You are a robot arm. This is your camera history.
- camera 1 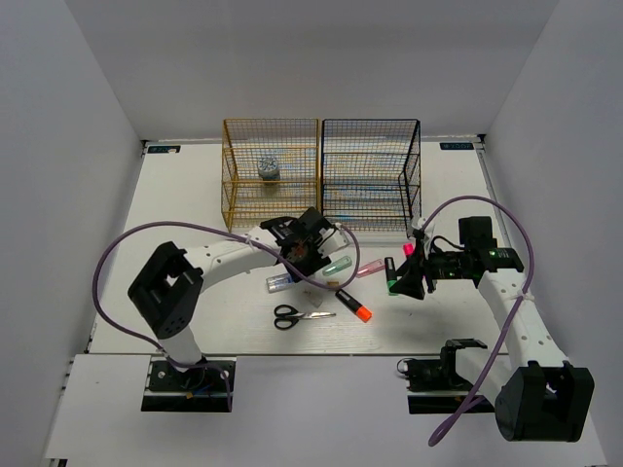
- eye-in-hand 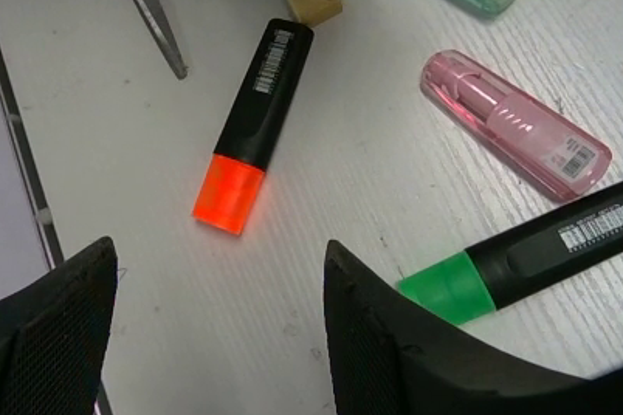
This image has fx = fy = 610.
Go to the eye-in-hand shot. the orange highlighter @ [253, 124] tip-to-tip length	107 mm
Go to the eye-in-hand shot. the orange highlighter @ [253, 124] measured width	27 mm
